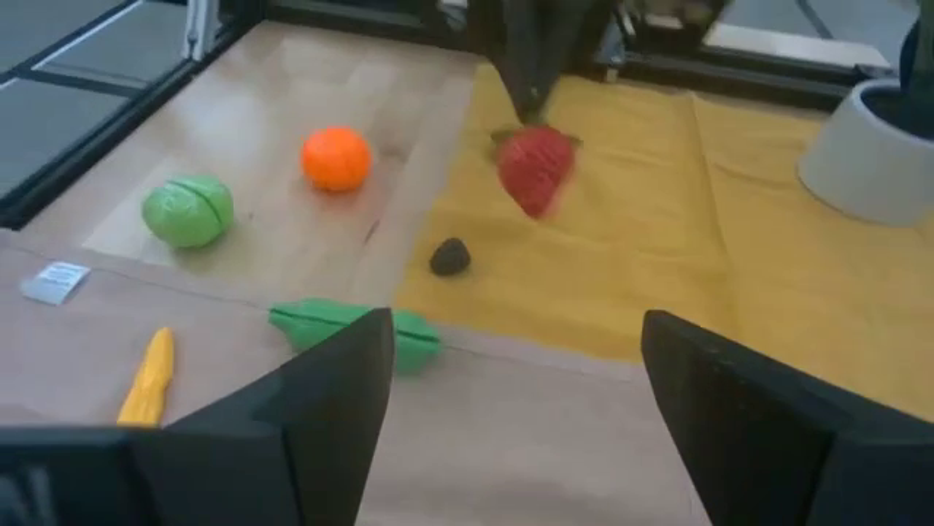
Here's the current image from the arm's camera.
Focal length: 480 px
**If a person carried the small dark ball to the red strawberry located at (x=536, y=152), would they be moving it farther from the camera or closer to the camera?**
closer

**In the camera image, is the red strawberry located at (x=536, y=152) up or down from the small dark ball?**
up

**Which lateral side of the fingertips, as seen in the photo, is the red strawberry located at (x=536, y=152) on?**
right

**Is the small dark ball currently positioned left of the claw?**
yes

